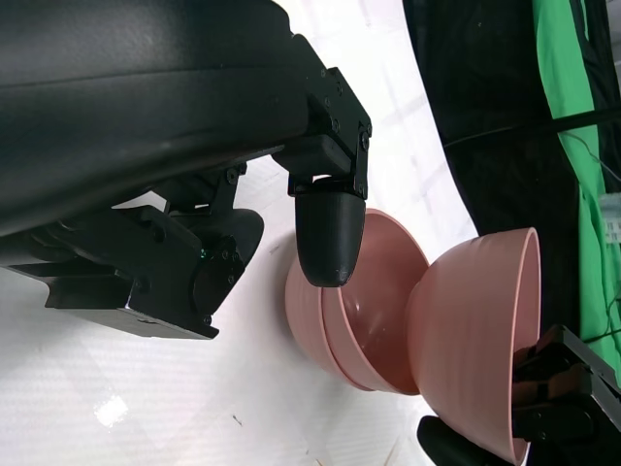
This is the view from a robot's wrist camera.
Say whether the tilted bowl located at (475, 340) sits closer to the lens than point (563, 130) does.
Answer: yes
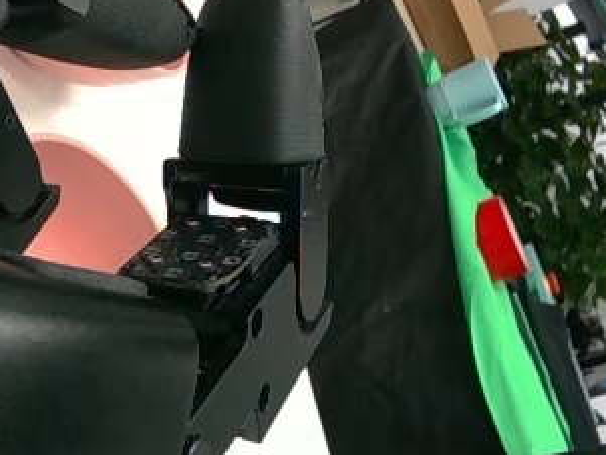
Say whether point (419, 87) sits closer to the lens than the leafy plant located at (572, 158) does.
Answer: yes
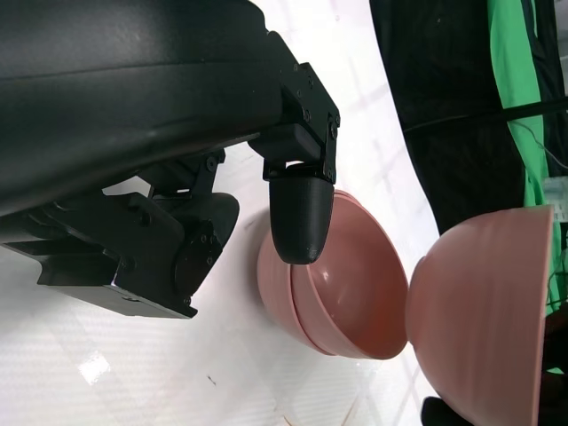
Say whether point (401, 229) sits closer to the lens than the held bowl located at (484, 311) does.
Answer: no
